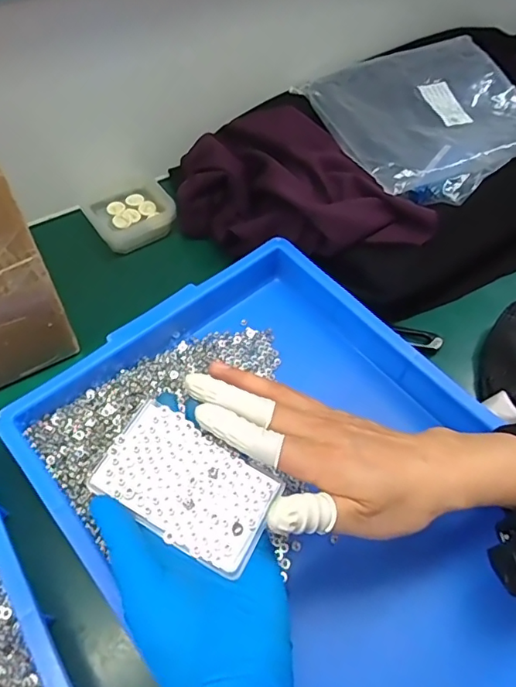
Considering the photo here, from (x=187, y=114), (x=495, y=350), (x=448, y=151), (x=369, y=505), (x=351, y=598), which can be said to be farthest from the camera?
(x=187, y=114)

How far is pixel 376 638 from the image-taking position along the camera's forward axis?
0.38m

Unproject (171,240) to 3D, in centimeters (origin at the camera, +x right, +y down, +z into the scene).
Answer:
(-9.4, -11.2, 54.5)

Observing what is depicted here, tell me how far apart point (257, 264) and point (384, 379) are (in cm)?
15.7

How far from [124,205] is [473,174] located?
1.200ft

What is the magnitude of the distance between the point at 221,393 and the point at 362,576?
0.18m

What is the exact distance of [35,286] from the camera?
375mm

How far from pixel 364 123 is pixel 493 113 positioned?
0.581ft

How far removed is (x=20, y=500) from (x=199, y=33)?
0.51 m

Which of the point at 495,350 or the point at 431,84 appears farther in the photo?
the point at 431,84

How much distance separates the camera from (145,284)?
0.54 m

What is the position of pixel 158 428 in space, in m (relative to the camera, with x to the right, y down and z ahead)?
(-0.059, 0.049, 0.311)

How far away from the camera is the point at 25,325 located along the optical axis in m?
0.40

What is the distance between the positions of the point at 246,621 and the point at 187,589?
0.03 m

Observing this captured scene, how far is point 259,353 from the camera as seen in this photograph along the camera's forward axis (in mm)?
466

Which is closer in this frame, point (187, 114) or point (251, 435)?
point (251, 435)

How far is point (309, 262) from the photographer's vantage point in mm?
473

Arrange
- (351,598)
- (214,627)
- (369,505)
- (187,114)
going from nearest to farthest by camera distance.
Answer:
(214,627) → (369,505) → (351,598) → (187,114)

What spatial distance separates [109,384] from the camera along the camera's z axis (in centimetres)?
42.7

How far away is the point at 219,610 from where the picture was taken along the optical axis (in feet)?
0.85

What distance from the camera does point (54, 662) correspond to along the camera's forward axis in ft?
1.02

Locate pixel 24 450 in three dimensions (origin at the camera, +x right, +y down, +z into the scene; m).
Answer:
(-0.167, 0.075, 0.376)

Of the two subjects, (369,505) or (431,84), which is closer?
(369,505)
